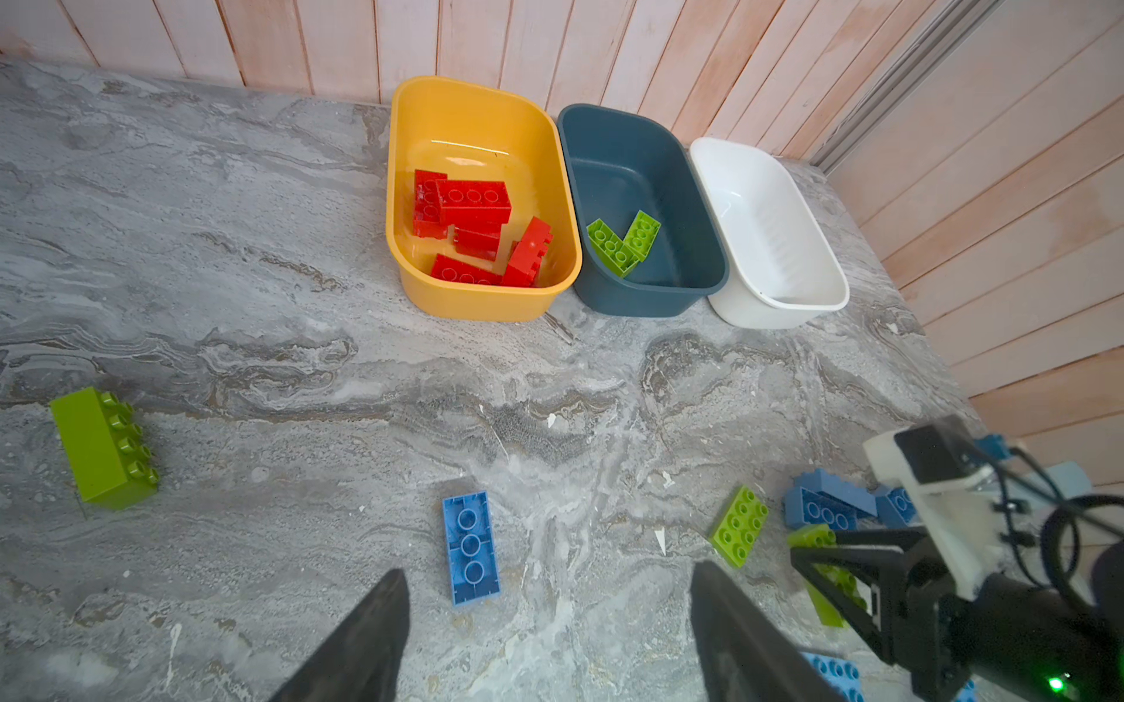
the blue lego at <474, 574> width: 0.031 m
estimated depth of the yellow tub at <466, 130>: 0.436 m
